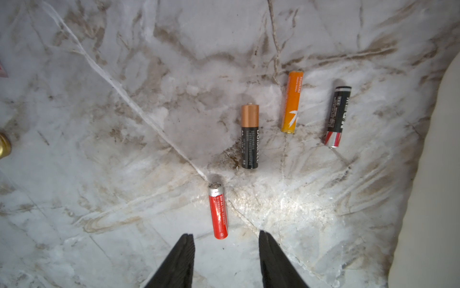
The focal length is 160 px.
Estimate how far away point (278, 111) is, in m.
0.134
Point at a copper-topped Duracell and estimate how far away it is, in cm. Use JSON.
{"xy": [250, 110], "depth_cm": 12.6}
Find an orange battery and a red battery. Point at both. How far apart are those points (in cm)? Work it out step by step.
Orange battery: pixel (296, 75), depth ≈ 11.9 cm
Red battery: pixel (214, 189), depth ≈ 14.6 cm
Difference across the image ≈ 10.5 cm
Depth difference = 14.6 − 11.9 = 2.7 cm
Distance = √(difference across the image² + depth difference²) = √(10.5² + 2.7²) = 10.8 cm
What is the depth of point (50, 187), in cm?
17.7
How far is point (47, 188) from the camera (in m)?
0.177
